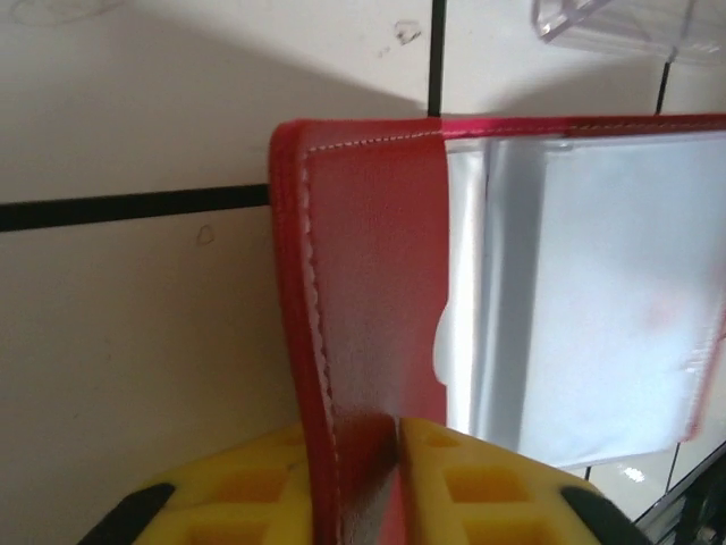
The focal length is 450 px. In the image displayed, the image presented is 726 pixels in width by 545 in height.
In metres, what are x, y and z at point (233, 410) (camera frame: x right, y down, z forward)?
(-0.026, 0.027, 0.090)

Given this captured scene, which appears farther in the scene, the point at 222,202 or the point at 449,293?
the point at 449,293

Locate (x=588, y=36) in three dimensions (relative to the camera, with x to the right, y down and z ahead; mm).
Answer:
(61, -64, 119)

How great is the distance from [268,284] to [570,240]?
71 mm

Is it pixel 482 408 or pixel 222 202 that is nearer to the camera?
pixel 222 202

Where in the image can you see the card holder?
(363, 261)

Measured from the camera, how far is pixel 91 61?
6.3 centimetres

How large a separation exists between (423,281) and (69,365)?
6.4 cm

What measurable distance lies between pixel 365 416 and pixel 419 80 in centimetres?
6.8

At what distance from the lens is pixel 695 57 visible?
152mm

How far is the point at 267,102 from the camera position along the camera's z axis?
78mm

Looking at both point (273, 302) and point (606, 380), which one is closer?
point (273, 302)

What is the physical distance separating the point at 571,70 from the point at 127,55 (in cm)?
10.8

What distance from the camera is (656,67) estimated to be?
0.463 ft

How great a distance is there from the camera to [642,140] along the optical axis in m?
0.102

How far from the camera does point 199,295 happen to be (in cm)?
8.0

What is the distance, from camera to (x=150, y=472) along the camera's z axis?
0.276 feet

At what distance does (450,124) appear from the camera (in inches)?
3.95
